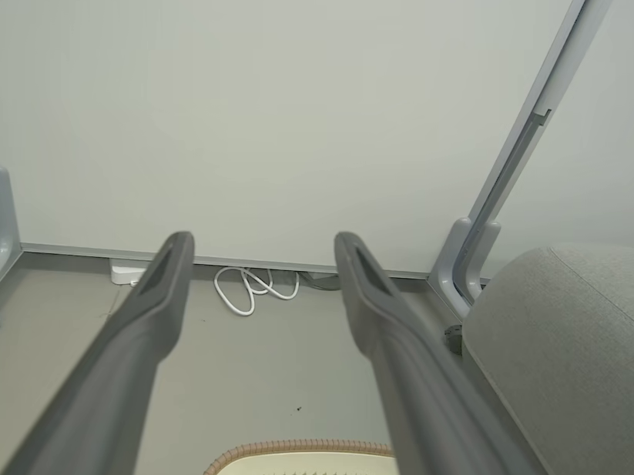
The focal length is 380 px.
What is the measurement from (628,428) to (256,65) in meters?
0.682

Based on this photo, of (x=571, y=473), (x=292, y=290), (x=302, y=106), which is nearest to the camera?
(x=571, y=473)

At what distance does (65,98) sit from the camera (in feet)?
1.840

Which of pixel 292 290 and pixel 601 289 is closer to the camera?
pixel 601 289

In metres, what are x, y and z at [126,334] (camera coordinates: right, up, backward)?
(-0.037, -0.019, -0.070)

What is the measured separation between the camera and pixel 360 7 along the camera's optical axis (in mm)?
595

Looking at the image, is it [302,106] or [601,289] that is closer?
[601,289]

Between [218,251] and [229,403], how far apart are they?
0.305 meters

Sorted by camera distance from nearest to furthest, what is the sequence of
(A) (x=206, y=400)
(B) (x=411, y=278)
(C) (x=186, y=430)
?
(C) (x=186, y=430) < (A) (x=206, y=400) < (B) (x=411, y=278)

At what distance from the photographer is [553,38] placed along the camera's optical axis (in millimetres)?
701

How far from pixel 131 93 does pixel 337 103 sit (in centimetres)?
35.6

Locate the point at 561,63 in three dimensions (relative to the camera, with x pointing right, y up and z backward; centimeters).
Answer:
(46.2, 33.1, -73.2)

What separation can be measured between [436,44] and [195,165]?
1.569 feet

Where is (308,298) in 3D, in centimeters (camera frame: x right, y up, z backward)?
(-2.1, -14.0, -88.9)

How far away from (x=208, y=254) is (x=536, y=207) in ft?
2.473

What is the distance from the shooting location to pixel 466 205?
2.856 feet

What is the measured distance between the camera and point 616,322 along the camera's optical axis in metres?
0.491

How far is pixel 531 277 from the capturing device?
61.1 cm

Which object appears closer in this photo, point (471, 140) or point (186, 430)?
point (186, 430)

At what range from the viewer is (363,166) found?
0.758 metres

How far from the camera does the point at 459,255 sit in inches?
37.04

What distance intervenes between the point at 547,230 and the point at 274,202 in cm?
67.5

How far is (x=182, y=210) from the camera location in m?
0.720
